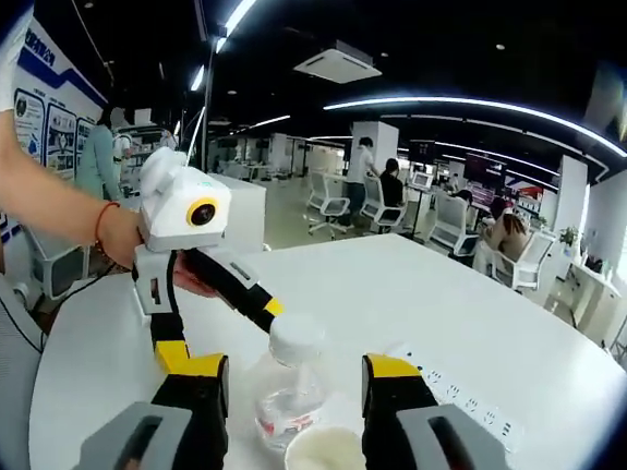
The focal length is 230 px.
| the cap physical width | 30 millimeters. |
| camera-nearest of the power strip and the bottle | The bottle. |
